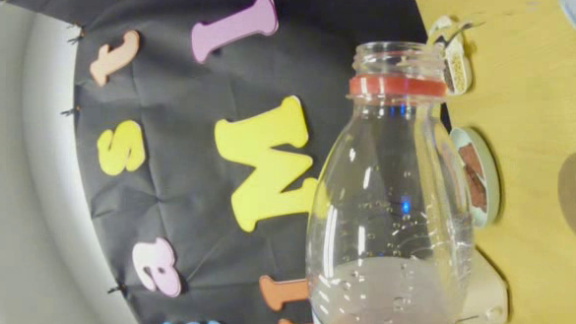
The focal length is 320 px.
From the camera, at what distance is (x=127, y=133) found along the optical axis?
1.092 m

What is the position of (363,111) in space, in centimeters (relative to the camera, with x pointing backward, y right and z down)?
(-9.5, 2.2, -1.8)

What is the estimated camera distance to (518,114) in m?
0.370

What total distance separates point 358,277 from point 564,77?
0.347 meters

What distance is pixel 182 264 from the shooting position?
1028 mm

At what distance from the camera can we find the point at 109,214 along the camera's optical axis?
1169mm

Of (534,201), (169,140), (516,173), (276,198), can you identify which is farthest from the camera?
(169,140)

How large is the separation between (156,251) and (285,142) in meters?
0.673

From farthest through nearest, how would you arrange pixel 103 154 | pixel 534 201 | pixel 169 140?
pixel 103 154, pixel 169 140, pixel 534 201

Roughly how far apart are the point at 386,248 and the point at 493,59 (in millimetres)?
473

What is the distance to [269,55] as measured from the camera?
86.4cm

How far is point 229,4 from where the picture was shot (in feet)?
2.992

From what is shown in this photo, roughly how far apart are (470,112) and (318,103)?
383 mm

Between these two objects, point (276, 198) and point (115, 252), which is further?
point (115, 252)

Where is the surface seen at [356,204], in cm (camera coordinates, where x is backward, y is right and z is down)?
(-8.9, 1.9, 1.4)

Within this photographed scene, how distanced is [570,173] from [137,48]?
1311mm

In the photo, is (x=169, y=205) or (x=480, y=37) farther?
(x=169, y=205)

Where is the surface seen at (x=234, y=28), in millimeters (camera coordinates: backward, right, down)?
(-901, -187, -465)

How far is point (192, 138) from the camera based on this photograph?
971 millimetres

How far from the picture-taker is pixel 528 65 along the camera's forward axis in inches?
12.31

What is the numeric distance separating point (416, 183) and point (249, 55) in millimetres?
891

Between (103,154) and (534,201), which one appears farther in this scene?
(103,154)

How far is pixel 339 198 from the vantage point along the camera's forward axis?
0.093 m
